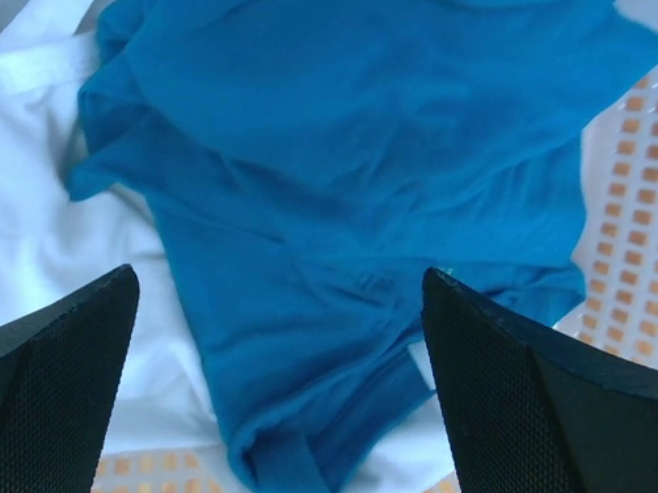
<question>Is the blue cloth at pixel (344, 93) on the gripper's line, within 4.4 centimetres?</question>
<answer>yes</answer>
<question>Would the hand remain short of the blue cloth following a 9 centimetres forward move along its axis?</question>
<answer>no</answer>
